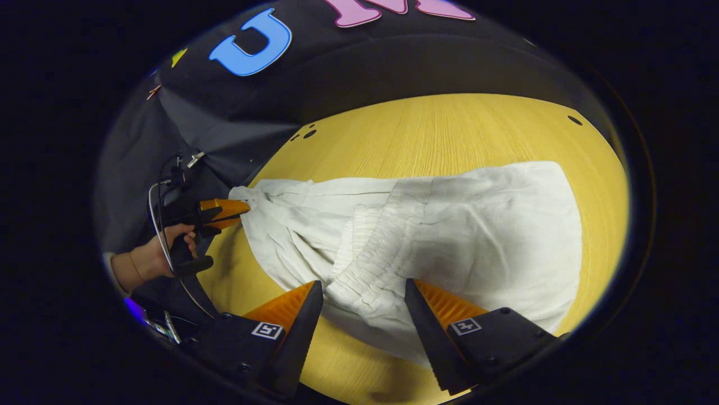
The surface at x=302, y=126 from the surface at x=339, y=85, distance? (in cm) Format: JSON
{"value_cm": 30.0}
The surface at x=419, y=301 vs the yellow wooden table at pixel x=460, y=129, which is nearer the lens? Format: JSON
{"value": "surface at x=419, y=301"}
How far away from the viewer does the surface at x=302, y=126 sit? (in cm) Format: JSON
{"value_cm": 69.0}
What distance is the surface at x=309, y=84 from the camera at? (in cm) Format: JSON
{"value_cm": 45.7}
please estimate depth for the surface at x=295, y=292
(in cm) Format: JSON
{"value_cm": 12.5}
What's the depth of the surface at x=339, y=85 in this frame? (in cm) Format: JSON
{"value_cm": 46.1}
